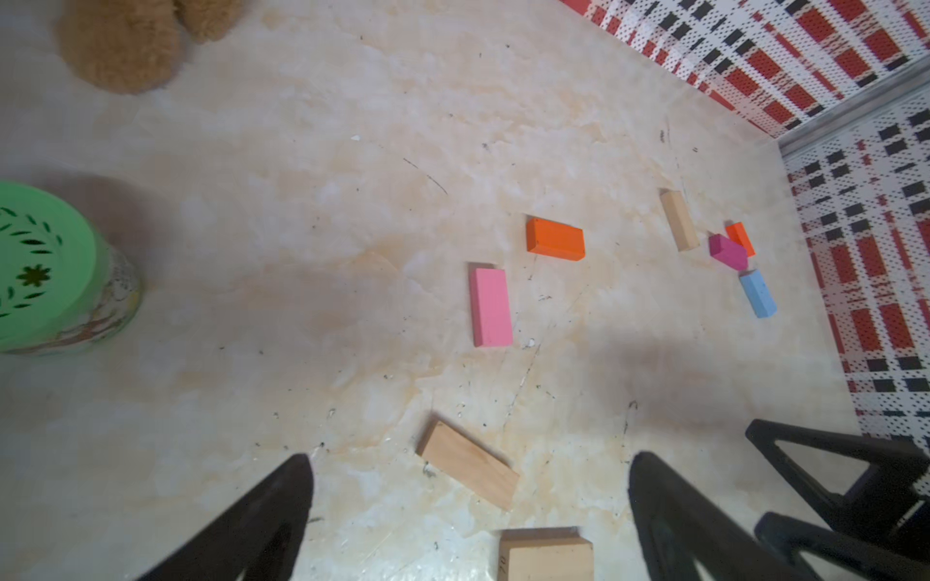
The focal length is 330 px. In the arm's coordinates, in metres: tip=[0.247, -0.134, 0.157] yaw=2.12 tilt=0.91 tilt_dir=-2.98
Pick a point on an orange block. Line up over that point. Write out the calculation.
Orange block: at (553, 238)
Where the gripper would land: (375, 439)
Gap right in the picture ≈ 0.148 m
Gap up in the picture ≈ 0.164 m
Picture right, in the arm's axes = (cos(yaw), sin(yaw)) = (cos(2.12), sin(2.12)) = (-0.522, 0.853)
Picture up, in the arm's axes = (-sin(yaw), cos(yaw)) = (-0.853, -0.522)
Move = gap right × picture right + gap up × picture up = 0.148 × (-0.522, 0.853) + 0.164 × (-0.853, -0.522) = (-0.217, 0.041) m
New position = tip + move = (0.247, -0.134) + (-0.217, 0.041) = (0.030, -0.093) m
Distance to move = √((-0.217)² + 0.041²) = 0.221 m
Lined up before moving (within 0.02 m)? 0.221 ≥ 0.02, so no
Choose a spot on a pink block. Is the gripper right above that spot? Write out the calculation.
Pink block: at (488, 281)
Where the gripper would land: (375, 439)
Gap right in the picture ≈ 0.078 m
Gap up in the picture ≈ 0.113 m
Picture right, in the arm's axes = (cos(yaw), sin(yaw)) = (cos(2.12), sin(2.12)) = (-0.522, 0.853)
Picture up, in the arm's axes = (-sin(yaw), cos(yaw)) = (-0.853, -0.522)
Move = gap right × picture right + gap up × picture up = 0.078 × (-0.522, 0.853) + 0.113 × (-0.853, -0.522) = (-0.137, 0.008) m
New position = tip + move = (0.247, -0.134) + (-0.137, 0.008) = (0.110, -0.126) m
Distance to move = √((-0.137)² + 0.008²) = 0.137 m
Lined up (within 0.02 m)? 0.137 ≥ 0.02, so no
